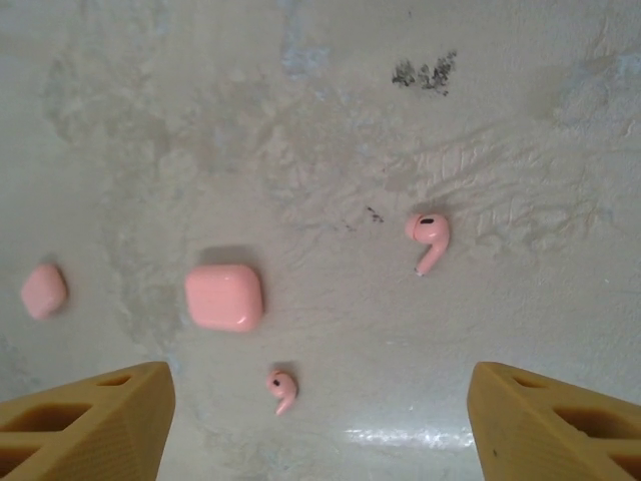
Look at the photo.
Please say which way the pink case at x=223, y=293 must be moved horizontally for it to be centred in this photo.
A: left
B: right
B
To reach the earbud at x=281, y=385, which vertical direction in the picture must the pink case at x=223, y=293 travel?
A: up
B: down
B
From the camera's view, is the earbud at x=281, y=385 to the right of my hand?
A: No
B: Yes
A
